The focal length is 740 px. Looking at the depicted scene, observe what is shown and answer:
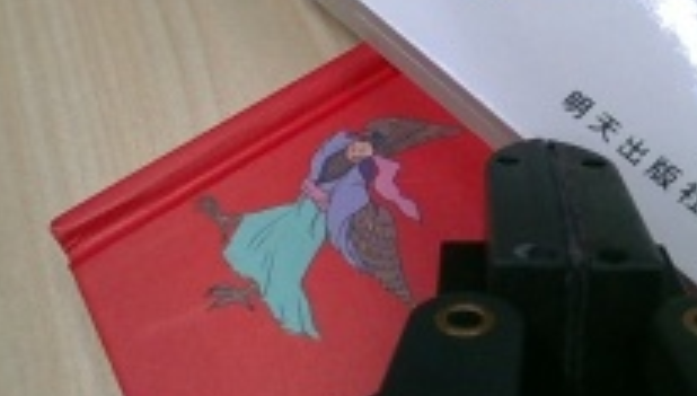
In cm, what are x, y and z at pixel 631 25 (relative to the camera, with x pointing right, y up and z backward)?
(3.9, 2.4, -9.5)

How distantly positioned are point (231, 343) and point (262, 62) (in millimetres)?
58

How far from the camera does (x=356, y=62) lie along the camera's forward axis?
0.13 m

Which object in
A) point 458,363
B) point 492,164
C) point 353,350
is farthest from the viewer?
point 353,350

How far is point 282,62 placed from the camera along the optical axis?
14.7 cm

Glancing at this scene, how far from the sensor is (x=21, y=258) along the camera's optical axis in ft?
0.46

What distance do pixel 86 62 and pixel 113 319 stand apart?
0.06 metres

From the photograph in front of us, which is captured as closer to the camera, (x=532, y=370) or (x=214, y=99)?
(x=532, y=370)

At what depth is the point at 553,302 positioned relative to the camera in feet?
0.22

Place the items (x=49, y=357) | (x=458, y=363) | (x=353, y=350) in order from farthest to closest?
(x=49, y=357), (x=353, y=350), (x=458, y=363)

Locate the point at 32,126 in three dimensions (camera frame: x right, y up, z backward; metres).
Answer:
(-0.060, 0.014, -0.152)

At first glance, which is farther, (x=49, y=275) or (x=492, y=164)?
(x=49, y=275)

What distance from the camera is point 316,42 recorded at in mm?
147

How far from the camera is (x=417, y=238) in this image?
11.6 centimetres

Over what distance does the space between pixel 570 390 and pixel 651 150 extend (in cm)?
3.5

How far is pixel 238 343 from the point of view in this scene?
11.6 cm

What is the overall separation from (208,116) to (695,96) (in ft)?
0.30

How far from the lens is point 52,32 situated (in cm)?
16.1

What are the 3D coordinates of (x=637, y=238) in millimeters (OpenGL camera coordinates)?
(28, -4, -68)

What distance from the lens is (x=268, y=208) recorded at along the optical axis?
124 mm

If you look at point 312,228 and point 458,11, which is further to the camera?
point 312,228

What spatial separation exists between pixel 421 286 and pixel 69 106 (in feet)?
0.27
